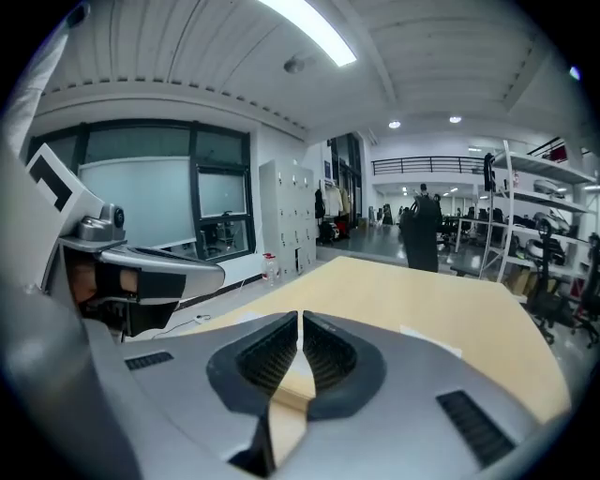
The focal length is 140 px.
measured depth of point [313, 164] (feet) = 9.6
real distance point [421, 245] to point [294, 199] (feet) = 5.5
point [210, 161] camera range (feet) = 5.5
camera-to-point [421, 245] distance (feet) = 2.5
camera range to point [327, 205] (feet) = 9.9
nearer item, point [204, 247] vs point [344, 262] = point [344, 262]
